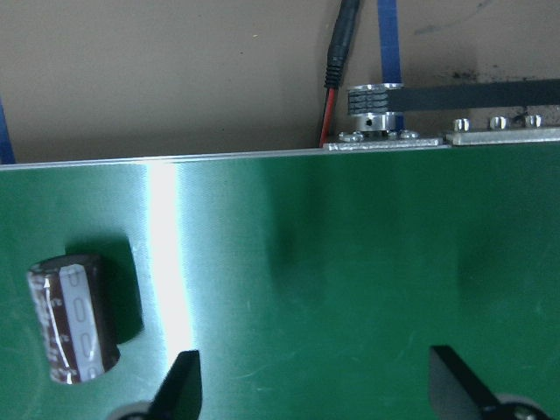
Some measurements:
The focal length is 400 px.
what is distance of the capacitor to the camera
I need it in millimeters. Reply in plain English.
In this image, the depth of the capacitor is roughly 180 mm.

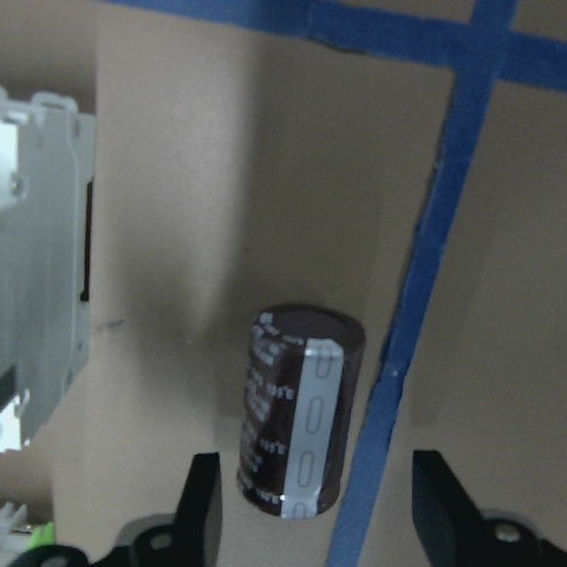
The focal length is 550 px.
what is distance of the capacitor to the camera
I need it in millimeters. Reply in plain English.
In this image, the depth of the capacitor is roughly 132 mm.

